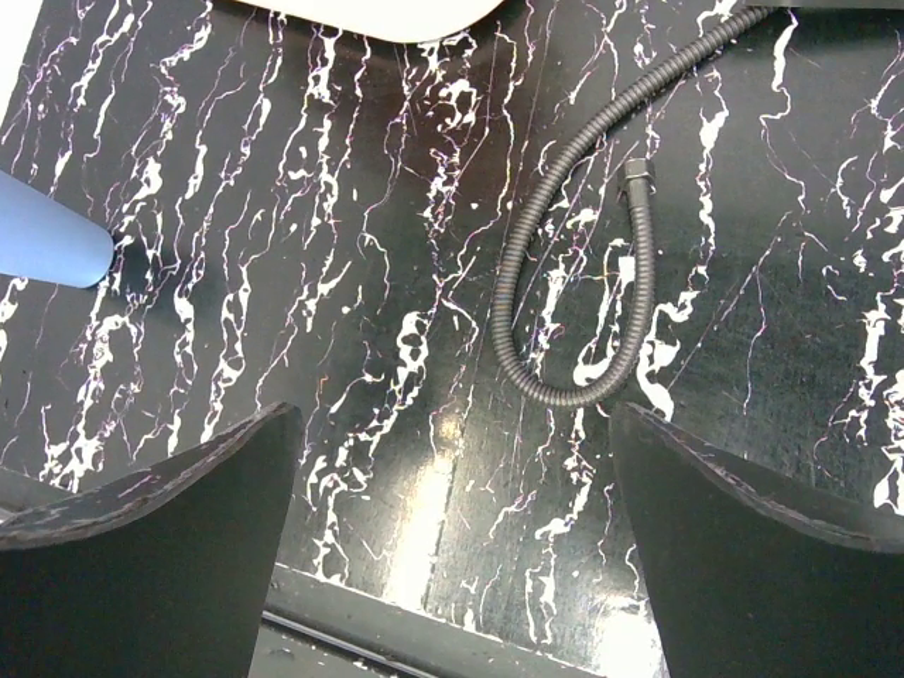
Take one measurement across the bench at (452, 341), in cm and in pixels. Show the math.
True span ≈ 44.2 cm
Edge pixels: (452, 36), (452, 623)
Span in the image = 623 - 36 = 587 px
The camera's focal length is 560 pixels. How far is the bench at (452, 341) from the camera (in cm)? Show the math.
Distance from the camera = focal length * true span / span in the image = 560 * 44.2 / 587 = 42.2 cm
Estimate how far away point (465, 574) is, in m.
0.364
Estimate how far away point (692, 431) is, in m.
0.339
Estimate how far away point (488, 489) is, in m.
0.370
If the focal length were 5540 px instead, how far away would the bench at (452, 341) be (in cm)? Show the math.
Distance from the camera = focal length * true span / span in the image = 5540 * 44.2 / 587 = 417.2 cm
